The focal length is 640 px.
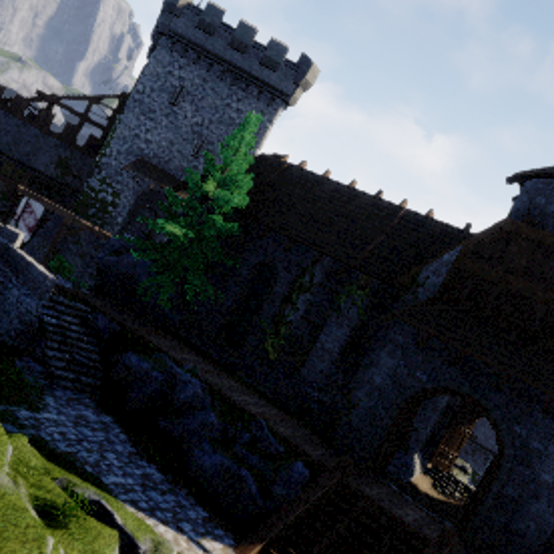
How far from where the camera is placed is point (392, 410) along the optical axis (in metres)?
21.3

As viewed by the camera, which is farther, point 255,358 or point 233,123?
point 233,123

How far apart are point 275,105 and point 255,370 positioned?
2499 centimetres

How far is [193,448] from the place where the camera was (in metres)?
18.6

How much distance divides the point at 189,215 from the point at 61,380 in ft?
33.8

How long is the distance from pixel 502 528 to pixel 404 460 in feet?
30.7

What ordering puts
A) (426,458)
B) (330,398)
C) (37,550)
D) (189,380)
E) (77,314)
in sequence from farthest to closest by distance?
(426,458), (330,398), (77,314), (189,380), (37,550)

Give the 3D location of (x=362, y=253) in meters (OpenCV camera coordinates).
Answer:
(3.09, -0.98, 26.12)

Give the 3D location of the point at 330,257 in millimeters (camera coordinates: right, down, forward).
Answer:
(1907, -837, 26508)

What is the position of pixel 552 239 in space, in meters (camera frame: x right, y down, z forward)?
(7.82, -1.19, 20.80)

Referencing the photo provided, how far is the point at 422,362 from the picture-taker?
2153 cm

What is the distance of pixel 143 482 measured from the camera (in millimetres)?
16220

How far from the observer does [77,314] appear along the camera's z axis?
856 inches

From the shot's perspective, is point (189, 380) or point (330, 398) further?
point (330, 398)

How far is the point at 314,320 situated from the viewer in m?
26.4

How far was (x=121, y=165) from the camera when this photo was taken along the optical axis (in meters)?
43.4

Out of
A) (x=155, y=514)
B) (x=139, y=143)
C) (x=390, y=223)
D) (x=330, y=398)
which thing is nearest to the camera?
(x=155, y=514)

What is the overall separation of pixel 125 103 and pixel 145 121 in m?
3.50

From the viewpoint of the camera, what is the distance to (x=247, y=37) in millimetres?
43546

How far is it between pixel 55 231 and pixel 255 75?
58.0 feet

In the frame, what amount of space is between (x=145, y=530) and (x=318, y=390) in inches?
517

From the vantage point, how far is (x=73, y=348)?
20670 millimetres
